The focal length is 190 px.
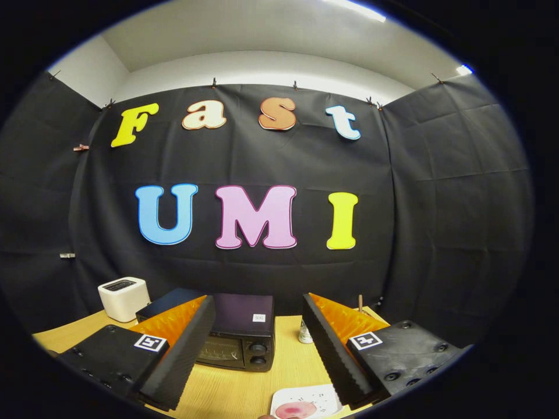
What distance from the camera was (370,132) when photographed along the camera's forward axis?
1.065m

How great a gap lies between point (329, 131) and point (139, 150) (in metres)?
1.088

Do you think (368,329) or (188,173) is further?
(188,173)

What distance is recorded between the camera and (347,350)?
0.199 feet

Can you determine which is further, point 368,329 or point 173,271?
point 173,271

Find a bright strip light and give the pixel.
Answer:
(354, 9)

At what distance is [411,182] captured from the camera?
2.959 ft

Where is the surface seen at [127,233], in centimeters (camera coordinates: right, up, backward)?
(-74.8, -13.1, -72.1)

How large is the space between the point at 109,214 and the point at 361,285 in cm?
141.5

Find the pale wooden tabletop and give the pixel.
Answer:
(233, 390)

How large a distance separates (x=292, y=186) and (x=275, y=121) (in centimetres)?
45.5

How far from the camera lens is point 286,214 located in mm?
863

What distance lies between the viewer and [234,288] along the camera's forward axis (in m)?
0.772

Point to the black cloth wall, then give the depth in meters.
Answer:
(244, 157), 0.883 meters

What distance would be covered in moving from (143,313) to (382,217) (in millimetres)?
1132

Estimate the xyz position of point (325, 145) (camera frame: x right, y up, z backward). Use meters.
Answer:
(0.259, 0.400, -0.974)

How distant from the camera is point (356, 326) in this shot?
0.083 meters

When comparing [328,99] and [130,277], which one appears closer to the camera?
[130,277]

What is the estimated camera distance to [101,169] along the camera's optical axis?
0.722m

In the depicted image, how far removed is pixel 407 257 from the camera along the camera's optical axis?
0.847m
